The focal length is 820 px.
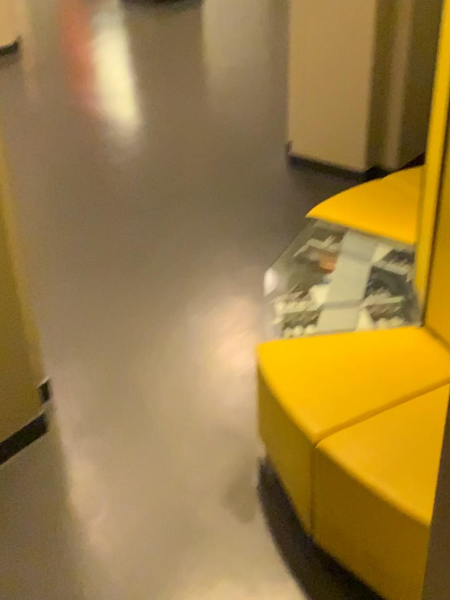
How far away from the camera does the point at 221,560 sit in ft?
8.82

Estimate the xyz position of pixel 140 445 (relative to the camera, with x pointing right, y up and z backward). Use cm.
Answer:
(-32, -56, -316)

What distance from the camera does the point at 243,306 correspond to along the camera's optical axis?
395 cm

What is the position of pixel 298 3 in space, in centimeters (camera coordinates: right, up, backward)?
(41, 168, -459)

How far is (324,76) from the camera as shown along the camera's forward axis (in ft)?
15.4

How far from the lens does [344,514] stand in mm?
2357

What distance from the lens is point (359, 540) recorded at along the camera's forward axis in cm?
234

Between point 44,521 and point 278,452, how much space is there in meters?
0.85

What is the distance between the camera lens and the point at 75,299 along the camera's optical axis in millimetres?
4056

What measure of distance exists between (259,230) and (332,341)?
191cm

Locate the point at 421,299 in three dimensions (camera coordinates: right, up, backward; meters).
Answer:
(0.65, 0.00, -2.73)

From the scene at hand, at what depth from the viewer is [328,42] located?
458cm

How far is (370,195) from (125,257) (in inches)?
53.8

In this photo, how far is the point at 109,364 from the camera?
11.8 feet

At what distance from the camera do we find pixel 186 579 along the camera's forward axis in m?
2.63
